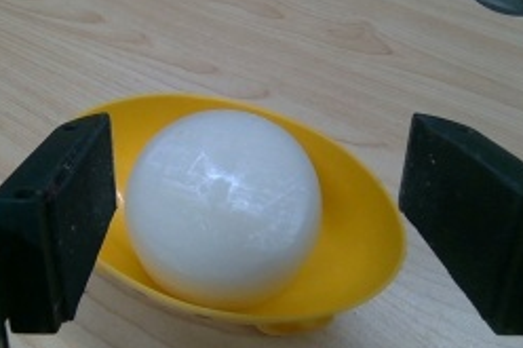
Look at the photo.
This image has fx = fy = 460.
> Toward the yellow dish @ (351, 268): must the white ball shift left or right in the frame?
right
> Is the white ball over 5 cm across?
yes
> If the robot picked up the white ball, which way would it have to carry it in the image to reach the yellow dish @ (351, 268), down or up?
down
